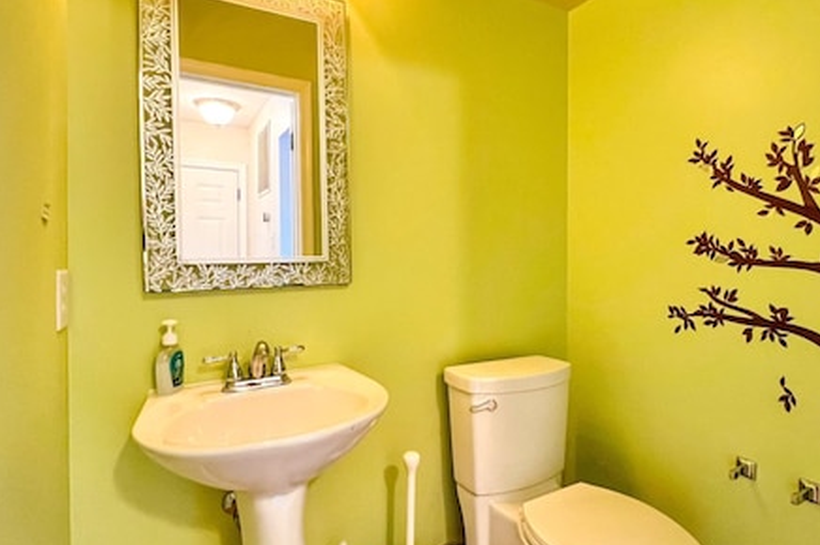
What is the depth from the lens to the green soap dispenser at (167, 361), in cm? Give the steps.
Edges: (168, 319), (168, 394)
Actual span parallel to the image plane: about 18.0 cm
Span in the image = 394 - 319 = 75 px
Focal length: about 460 px
Distance = focal length * actual span / span in the image = 460 * 18.0 / 75 = 110.4 cm
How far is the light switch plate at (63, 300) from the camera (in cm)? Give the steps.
Edges: (62, 269), (62, 331)
Actual span parallel to the image plane: about 13.0 cm
Span in the image = 331 - 269 = 62 px
Distance = focal length * actual span / span in the image = 460 * 13.0 / 62 = 96.5 cm
